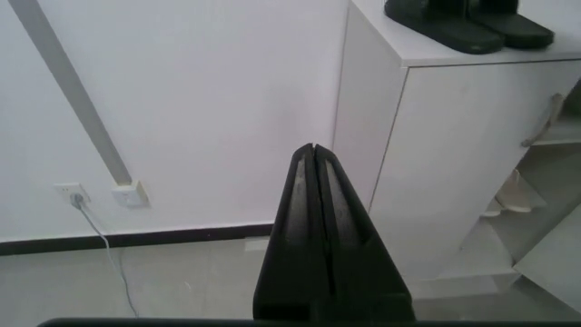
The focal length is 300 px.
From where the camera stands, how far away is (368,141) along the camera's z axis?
562mm

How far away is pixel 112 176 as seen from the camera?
848mm

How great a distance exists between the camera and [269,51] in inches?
26.32

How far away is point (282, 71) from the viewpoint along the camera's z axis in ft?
2.298

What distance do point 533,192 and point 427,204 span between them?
44.5 centimetres

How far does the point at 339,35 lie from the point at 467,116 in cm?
33.6

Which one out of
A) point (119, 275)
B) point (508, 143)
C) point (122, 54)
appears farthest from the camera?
point (119, 275)

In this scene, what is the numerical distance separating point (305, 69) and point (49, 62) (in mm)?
550

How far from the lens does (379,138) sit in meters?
0.500

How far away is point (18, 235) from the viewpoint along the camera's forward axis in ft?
3.222

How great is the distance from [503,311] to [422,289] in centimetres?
27.2

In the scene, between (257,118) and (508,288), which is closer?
(257,118)

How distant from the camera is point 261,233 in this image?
3.635 feet

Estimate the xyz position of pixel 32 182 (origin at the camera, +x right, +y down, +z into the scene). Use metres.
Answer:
(-0.735, 0.043, 0.836)

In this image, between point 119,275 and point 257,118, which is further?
point 119,275

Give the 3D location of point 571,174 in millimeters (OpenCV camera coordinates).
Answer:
(700, 19, 713)

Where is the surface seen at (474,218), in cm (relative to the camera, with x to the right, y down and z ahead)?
(42.9, 11.8, 66.9)

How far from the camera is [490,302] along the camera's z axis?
1001mm

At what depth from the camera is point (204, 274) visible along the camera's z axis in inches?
40.17

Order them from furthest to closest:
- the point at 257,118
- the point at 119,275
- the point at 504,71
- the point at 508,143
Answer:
1. the point at 119,275
2. the point at 257,118
3. the point at 508,143
4. the point at 504,71

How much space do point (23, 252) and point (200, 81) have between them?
3.120ft

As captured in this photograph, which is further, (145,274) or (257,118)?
(145,274)

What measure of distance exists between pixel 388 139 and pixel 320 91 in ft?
1.052
